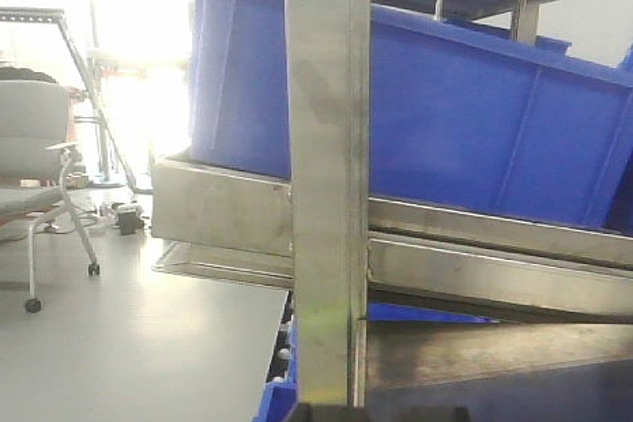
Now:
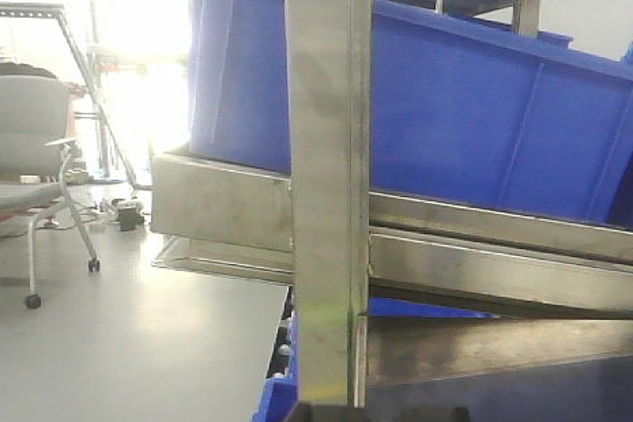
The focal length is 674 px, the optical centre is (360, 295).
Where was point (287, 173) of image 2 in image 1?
[288, 179]
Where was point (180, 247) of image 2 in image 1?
[180, 252]
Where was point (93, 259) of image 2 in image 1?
[93, 263]
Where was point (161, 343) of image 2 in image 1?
[161, 347]
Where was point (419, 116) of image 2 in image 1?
[418, 122]
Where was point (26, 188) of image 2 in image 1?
[26, 192]
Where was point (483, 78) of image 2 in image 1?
[482, 84]
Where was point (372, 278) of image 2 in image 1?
[371, 282]
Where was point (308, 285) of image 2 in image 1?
[307, 289]
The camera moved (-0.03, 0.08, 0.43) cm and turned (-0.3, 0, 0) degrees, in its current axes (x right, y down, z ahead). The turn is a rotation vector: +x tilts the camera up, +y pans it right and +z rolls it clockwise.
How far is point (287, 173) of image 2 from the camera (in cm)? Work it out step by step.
In image 1: (288, 179)
Lens distortion: small
Without the rotation = (288, 179) rotated by (0.3, 0, 0) degrees = (288, 175)
Disparity in y = 175 - 173 = 2 px, too small to triangulate
Depth ≈ 61.2 cm
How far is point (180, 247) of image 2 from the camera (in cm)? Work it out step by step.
In image 1: (180, 252)
Lens distortion: small
Without the rotation = (180, 252) rotated by (0.3, 0, 0) degrees = (180, 248)
Disparity in y = 248 - 247 = 1 px, too small to triangulate
Depth ≈ 61.6 cm
